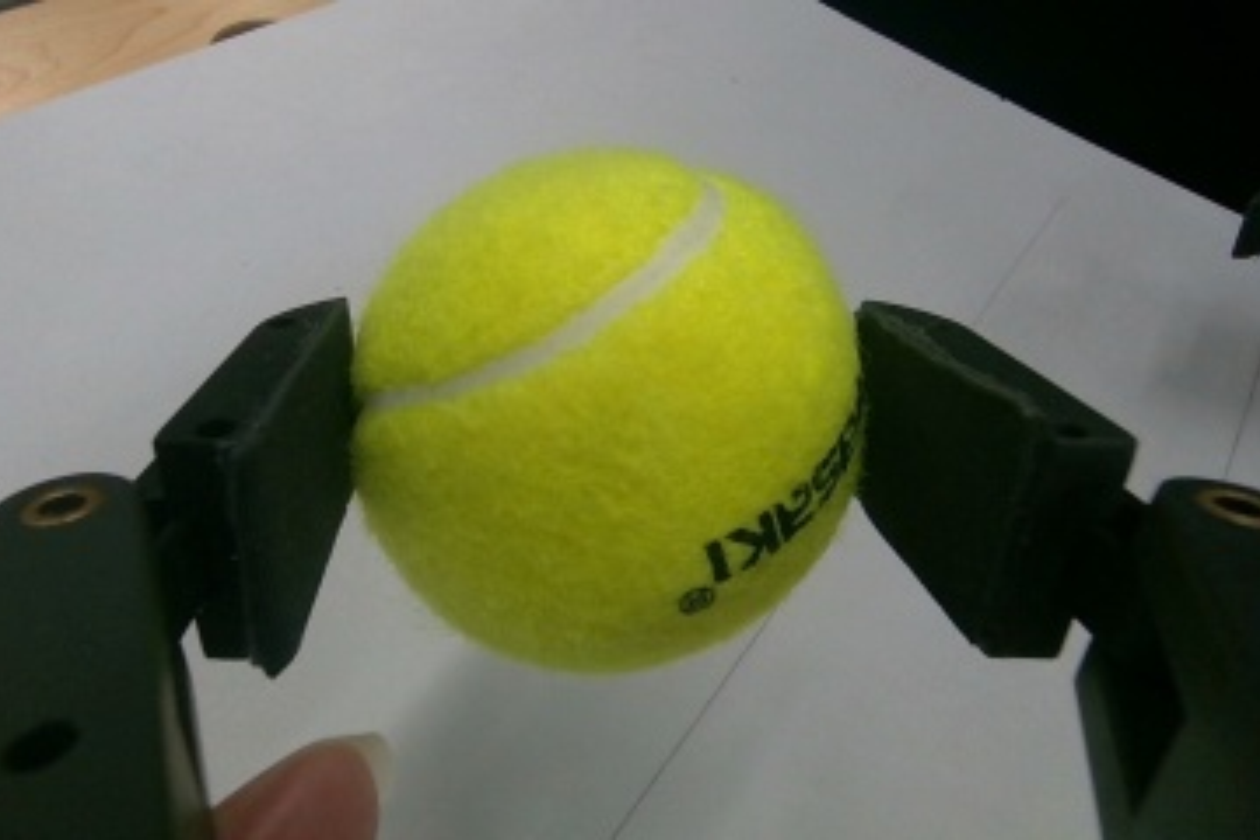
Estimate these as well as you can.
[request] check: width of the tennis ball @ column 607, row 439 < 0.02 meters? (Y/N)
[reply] N
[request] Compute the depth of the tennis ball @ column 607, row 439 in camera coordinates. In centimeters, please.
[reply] 6.7 centimeters
